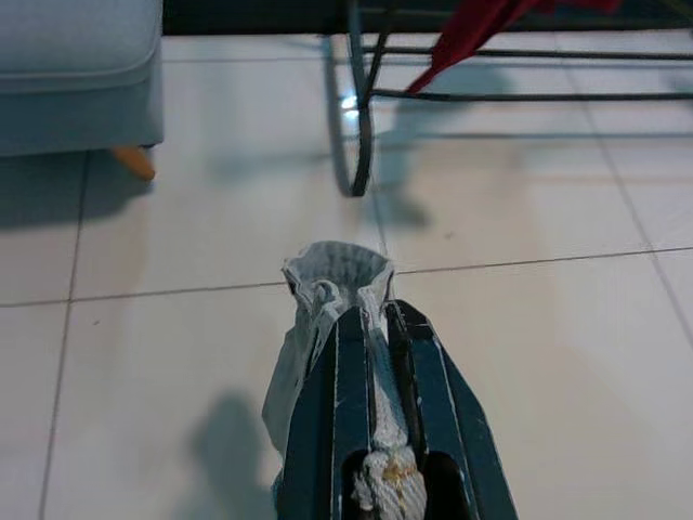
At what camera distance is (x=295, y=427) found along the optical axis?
0.074 meters

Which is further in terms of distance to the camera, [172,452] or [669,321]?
[669,321]

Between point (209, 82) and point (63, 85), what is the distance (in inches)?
14.97

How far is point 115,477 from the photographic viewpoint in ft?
1.926

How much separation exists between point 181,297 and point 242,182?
0.238m

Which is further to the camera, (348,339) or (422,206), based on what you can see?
(422,206)

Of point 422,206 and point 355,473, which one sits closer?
point 355,473

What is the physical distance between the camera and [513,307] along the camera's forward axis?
2.551 feet

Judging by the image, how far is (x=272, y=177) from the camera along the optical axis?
819mm

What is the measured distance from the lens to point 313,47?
3.208ft

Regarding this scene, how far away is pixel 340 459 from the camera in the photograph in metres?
0.064

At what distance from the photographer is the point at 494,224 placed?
83.9 cm

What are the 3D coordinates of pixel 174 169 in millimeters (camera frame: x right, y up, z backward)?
(-323, 161, -806)

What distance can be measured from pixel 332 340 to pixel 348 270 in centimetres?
5.9

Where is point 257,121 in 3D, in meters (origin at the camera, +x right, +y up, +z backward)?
(-0.183, 0.267, -0.865)

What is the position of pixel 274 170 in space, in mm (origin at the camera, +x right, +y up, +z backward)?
(-142, 163, -826)

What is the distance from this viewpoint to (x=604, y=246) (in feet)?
2.812

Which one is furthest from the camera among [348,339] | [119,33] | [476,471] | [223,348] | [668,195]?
[668,195]

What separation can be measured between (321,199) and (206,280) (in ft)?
0.819

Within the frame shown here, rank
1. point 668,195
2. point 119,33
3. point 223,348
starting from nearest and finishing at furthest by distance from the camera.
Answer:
point 119,33
point 223,348
point 668,195

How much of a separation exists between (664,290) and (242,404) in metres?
0.805

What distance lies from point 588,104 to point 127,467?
115.2 centimetres

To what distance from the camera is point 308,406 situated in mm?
77
